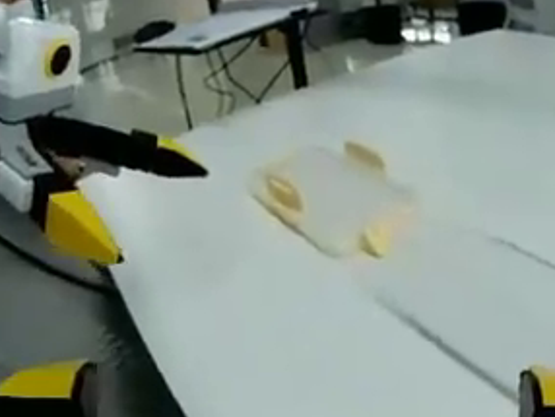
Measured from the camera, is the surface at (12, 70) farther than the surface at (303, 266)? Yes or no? no
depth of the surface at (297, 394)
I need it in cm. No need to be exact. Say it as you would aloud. twenty-two centimetres
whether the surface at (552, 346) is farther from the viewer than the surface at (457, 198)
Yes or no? no
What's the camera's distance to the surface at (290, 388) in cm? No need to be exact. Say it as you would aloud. twenty-two centimetres
